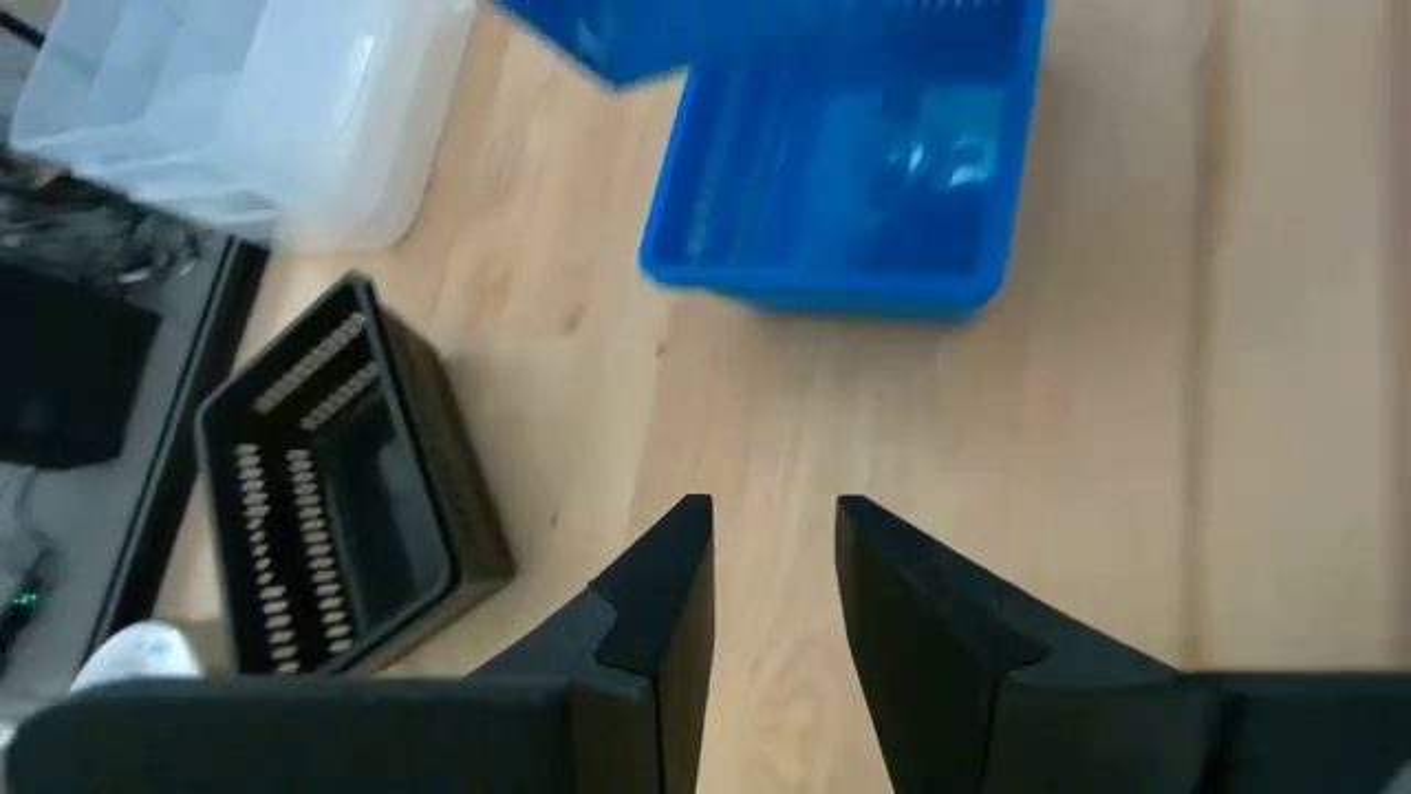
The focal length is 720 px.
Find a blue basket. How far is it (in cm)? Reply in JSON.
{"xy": [834, 206], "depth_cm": 28.5}
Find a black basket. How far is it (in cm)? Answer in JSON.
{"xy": [364, 552], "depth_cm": 33.8}
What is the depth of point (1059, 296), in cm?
24.2
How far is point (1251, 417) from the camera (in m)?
0.210
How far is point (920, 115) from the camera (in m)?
0.279
